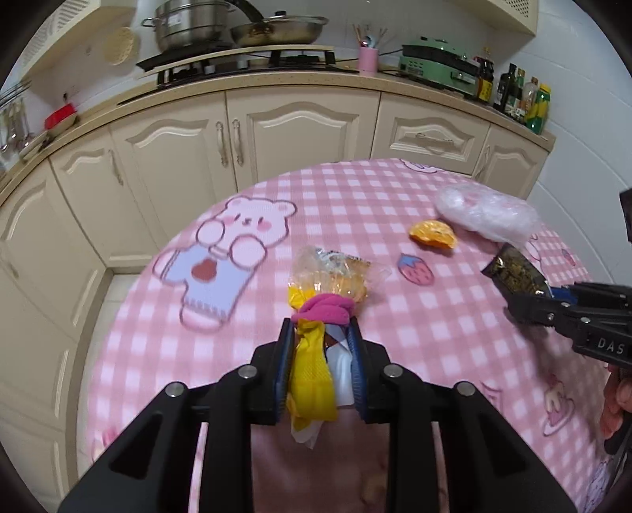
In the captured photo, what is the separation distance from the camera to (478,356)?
0.125m

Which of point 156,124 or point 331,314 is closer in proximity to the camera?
point 331,314

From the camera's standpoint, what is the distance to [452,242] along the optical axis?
0.177 m

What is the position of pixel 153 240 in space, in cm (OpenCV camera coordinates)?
(-65.6, -9.4, 81.0)

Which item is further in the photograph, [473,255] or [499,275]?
[473,255]

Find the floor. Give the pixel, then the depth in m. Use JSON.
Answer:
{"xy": [115, 287], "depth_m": 0.909}

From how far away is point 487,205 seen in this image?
17.2 centimetres

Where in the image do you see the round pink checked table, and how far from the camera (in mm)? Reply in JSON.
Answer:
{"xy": [355, 189], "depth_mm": 236}

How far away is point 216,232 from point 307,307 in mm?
121

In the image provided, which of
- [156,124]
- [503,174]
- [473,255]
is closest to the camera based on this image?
[473,255]

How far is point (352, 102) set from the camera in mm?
529

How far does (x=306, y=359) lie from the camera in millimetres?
91

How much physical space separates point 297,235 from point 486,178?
2.925 feet

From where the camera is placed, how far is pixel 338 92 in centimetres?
50.7

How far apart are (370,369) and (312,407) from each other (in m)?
0.028

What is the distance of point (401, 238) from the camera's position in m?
0.192

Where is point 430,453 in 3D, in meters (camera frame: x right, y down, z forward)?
(0.028, 0.046, 0.041)

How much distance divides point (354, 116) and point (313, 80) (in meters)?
0.151

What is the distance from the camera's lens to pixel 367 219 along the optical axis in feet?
0.672
